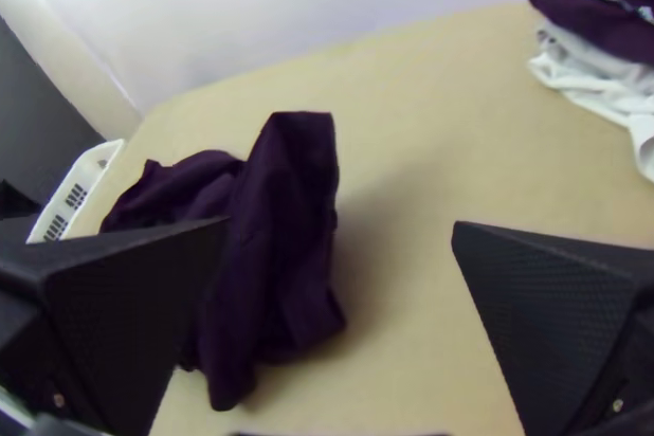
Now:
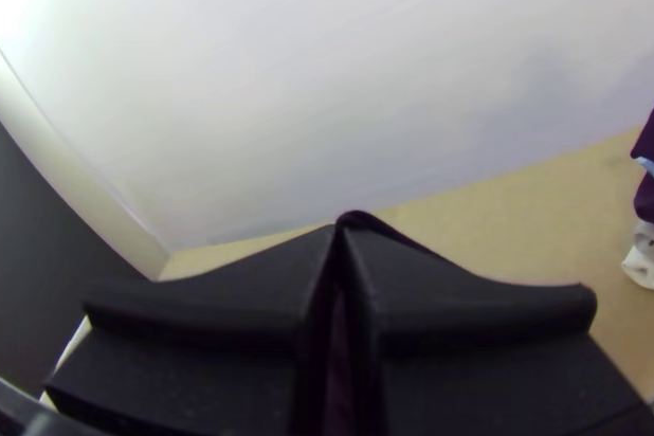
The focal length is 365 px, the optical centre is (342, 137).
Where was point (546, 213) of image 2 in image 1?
[476, 40]
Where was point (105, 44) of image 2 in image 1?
out of view
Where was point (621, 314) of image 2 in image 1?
[530, 107]
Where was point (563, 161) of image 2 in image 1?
[497, 10]
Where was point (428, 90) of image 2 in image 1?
out of view
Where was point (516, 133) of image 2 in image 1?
[467, 1]
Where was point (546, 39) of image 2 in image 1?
out of view
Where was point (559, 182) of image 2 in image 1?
[490, 22]
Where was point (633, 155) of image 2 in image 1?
out of view
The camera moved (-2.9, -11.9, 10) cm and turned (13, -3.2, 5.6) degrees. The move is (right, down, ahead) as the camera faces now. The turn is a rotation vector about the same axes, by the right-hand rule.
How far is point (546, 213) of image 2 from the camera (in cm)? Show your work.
Same point in image 1: (476, 40)
Lens distortion: too large to triangulate
Depth ≈ 32.9 cm
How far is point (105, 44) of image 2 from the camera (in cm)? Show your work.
Same point in image 1: out of view, so can't triangulate
Depth ≈ 62.3 cm
